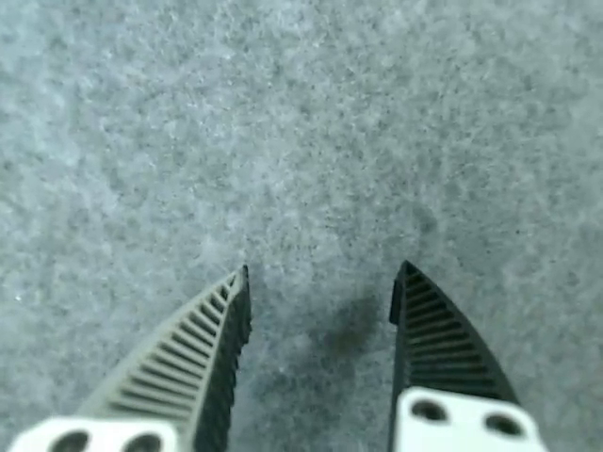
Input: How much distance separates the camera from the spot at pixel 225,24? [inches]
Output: 4in
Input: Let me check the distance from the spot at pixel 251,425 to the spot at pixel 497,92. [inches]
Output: 5in
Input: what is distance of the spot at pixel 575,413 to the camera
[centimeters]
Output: 14cm
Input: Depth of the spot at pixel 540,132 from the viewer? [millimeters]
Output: 124mm
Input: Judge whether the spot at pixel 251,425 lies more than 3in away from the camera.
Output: yes
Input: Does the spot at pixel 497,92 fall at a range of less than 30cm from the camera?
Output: yes
